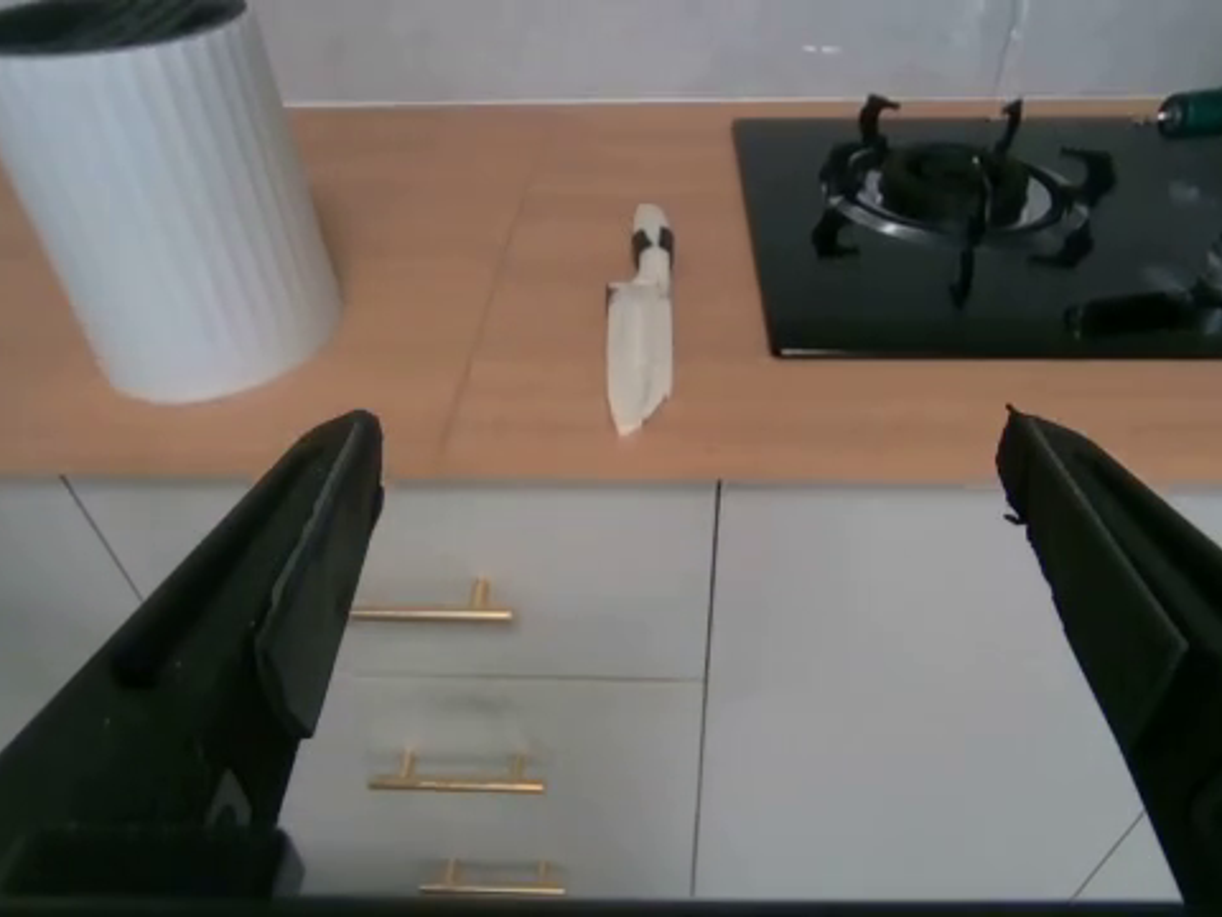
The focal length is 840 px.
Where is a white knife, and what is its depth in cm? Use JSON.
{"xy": [642, 296], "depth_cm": 53.6}
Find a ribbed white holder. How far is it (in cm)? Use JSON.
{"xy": [138, 131], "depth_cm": 39.9}
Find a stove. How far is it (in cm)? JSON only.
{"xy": [1014, 238], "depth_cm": 60.5}
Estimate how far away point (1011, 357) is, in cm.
50.0
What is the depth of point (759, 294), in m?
0.562
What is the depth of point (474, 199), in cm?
70.3
